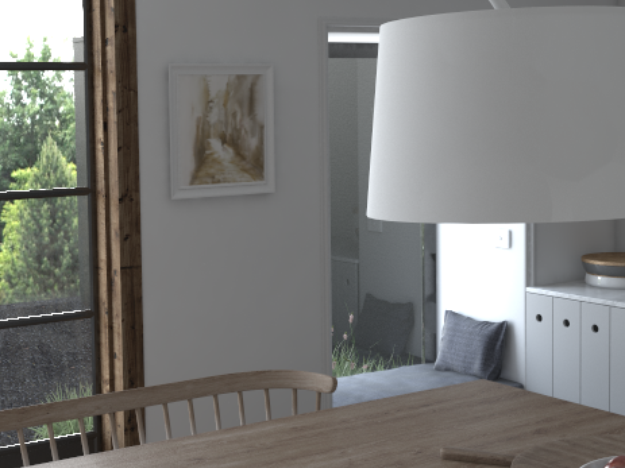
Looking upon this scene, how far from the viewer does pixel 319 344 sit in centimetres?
458

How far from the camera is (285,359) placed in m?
4.50

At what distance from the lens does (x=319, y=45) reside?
4467 mm

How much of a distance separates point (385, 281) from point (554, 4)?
144 cm

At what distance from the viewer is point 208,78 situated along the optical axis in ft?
13.7

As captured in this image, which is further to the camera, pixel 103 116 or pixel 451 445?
pixel 103 116

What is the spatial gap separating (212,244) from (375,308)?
142cm

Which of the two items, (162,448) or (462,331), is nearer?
(162,448)

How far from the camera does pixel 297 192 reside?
14.7 feet

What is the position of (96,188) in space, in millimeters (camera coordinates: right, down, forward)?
(-754, -160, 4128)

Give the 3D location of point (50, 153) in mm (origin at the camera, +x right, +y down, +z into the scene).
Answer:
(-895, -277, 4030)

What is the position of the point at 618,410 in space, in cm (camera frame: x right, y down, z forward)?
(122, 70, 485)

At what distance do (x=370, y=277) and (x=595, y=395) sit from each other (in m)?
1.13

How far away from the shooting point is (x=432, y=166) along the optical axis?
1653 millimetres

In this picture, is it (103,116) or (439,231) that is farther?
(439,231)

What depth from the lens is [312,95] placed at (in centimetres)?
447

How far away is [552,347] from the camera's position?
5113mm

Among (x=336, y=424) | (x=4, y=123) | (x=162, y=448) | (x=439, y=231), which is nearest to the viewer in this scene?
(x=162, y=448)

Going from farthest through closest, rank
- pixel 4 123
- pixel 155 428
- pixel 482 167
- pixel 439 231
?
pixel 439 231 → pixel 155 428 → pixel 4 123 → pixel 482 167

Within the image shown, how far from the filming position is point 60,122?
4038 millimetres

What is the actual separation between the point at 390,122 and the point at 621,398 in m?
3.40

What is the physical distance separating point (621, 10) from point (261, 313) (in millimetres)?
2898

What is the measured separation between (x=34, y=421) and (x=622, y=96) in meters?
1.89
